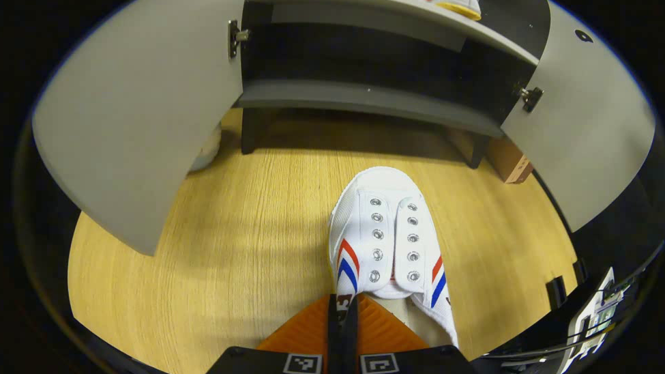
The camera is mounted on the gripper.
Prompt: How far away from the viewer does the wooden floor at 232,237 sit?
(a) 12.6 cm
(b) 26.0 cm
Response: b

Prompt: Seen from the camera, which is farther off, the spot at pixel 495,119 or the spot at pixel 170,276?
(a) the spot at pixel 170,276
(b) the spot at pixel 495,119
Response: b

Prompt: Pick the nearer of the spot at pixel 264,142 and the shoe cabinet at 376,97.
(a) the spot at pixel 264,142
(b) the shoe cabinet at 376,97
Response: b

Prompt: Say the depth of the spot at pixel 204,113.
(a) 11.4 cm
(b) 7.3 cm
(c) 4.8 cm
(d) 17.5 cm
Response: d

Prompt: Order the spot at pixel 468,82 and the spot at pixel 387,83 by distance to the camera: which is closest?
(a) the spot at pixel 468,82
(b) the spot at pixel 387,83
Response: b

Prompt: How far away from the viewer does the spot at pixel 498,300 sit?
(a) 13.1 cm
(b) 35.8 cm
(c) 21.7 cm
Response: c

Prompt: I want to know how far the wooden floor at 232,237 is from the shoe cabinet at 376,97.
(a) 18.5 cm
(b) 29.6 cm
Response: b

